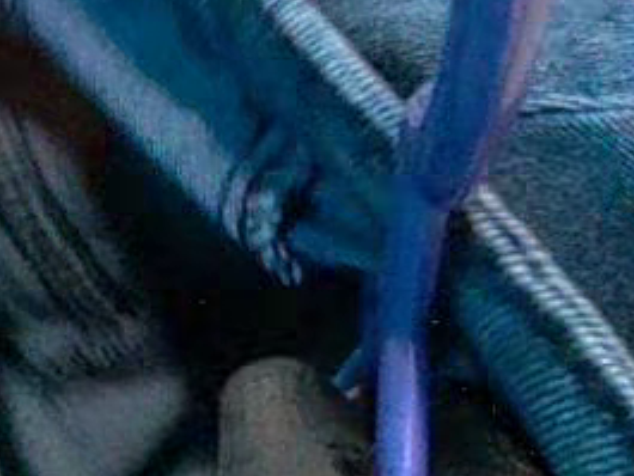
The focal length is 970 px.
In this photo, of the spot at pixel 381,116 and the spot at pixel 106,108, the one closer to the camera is the spot at pixel 381,116.
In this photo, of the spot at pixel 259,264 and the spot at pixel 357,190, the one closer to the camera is the spot at pixel 357,190.
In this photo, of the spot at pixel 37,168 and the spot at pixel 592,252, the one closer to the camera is the spot at pixel 592,252.
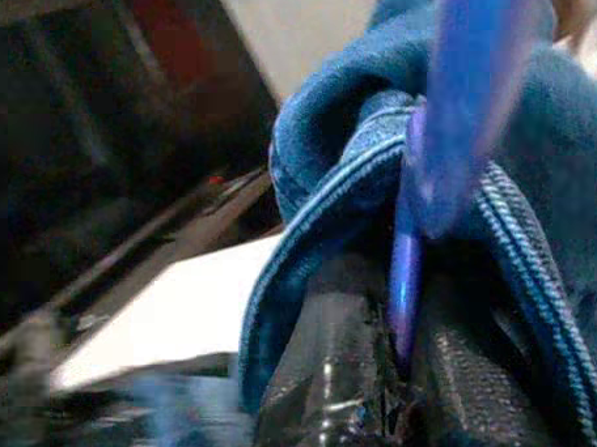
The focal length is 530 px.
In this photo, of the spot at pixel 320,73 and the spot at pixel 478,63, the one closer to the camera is the spot at pixel 478,63.
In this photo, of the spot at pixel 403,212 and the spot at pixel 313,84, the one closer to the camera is the spot at pixel 403,212.
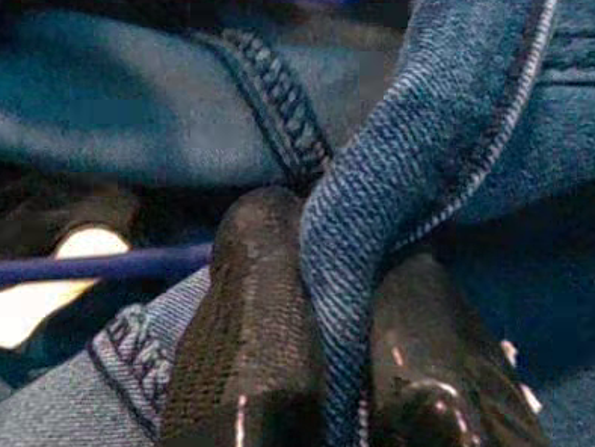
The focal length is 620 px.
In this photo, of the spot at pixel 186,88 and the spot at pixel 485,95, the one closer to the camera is the spot at pixel 485,95.
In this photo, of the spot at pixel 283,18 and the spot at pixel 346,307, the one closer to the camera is the spot at pixel 346,307.
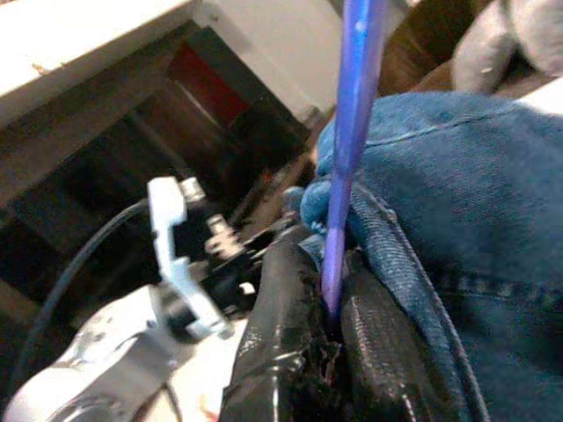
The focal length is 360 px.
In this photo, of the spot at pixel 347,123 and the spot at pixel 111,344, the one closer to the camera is the spot at pixel 347,123.
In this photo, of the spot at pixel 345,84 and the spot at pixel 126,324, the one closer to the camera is the spot at pixel 345,84.
